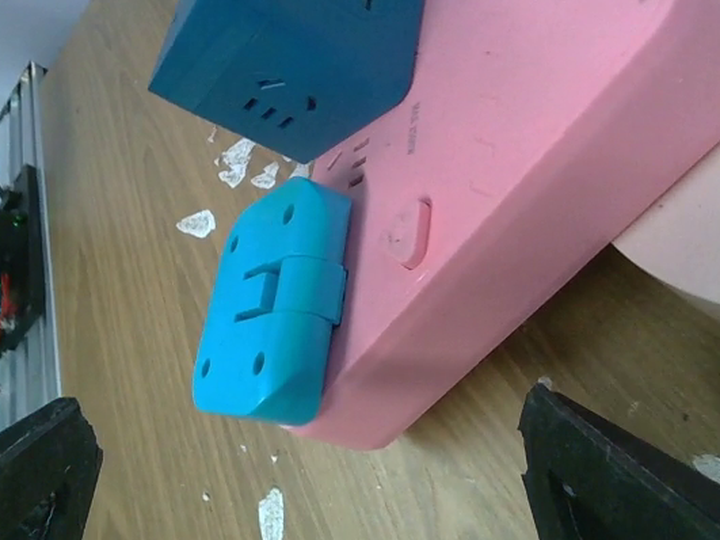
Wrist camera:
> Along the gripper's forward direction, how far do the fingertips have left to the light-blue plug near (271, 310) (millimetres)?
44
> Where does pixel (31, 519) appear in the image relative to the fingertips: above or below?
below
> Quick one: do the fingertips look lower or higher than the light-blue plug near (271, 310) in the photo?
lower
